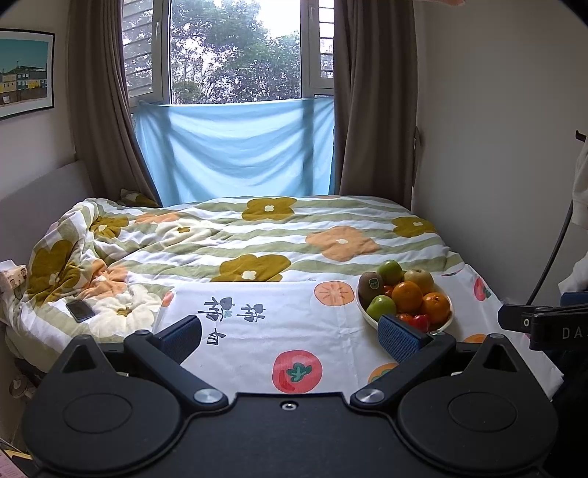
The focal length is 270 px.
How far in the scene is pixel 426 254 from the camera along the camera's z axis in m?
0.99

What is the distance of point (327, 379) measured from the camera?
381 millimetres

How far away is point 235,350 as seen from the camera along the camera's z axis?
1.418 feet

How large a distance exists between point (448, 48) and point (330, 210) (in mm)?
1124

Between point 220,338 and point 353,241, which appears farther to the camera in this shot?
point 353,241

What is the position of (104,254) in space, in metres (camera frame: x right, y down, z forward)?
(-0.808, -0.003, 1.004)

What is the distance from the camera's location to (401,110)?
4.639ft

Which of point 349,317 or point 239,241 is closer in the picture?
point 349,317

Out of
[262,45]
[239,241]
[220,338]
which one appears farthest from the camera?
[262,45]

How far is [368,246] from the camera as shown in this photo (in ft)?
3.58

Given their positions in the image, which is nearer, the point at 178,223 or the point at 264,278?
the point at 264,278

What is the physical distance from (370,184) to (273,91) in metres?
0.87

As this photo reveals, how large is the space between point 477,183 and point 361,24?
1086 mm

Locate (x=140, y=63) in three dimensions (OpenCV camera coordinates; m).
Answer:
(-0.983, -1.264, 1.272)

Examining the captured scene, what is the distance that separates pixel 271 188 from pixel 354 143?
0.62 meters

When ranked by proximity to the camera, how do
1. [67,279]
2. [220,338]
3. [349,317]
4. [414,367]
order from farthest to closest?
[67,279] → [349,317] → [220,338] → [414,367]

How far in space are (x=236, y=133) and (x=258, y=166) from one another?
26.3 cm

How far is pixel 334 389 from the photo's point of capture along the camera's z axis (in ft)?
1.19

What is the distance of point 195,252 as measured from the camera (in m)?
1.09

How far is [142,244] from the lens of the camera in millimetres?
1119

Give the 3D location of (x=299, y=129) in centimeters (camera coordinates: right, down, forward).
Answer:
(6.4, -80.7, 163.8)

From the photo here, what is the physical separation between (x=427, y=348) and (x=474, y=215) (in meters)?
1.28

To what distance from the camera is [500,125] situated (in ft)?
2.53
